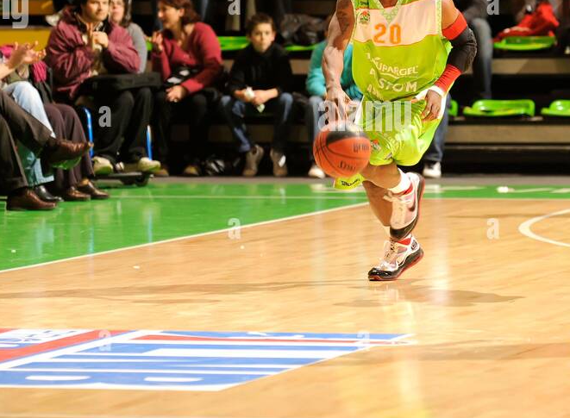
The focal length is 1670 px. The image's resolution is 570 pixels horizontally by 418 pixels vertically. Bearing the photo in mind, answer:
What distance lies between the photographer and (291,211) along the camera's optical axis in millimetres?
12440

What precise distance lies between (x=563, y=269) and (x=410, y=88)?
1365 mm

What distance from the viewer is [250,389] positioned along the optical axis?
594 cm

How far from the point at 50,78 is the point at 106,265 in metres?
4.52

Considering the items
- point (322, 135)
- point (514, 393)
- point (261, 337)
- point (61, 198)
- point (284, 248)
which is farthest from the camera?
point (61, 198)

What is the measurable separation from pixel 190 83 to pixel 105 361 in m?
8.91

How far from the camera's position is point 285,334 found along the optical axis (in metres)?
7.12

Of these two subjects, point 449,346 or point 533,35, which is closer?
point 449,346

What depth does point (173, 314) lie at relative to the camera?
304 inches

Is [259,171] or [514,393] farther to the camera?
[259,171]

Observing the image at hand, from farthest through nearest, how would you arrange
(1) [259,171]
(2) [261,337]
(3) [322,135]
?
(1) [259,171] → (3) [322,135] → (2) [261,337]

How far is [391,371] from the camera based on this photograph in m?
6.23

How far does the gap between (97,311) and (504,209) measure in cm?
524

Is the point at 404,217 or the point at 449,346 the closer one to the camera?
the point at 449,346

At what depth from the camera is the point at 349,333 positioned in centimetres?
712

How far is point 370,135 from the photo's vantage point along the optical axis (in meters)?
8.50

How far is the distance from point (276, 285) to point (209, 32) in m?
7.06

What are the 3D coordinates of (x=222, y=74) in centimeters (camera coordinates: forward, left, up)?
(1550, 58, 125)

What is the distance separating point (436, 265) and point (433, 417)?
12.9ft

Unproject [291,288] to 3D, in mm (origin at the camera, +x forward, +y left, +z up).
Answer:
(8532, -31, -404)

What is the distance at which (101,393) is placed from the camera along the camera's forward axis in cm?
591

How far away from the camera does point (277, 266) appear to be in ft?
30.7

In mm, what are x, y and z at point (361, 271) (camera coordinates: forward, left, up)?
(9146, -420, -340)
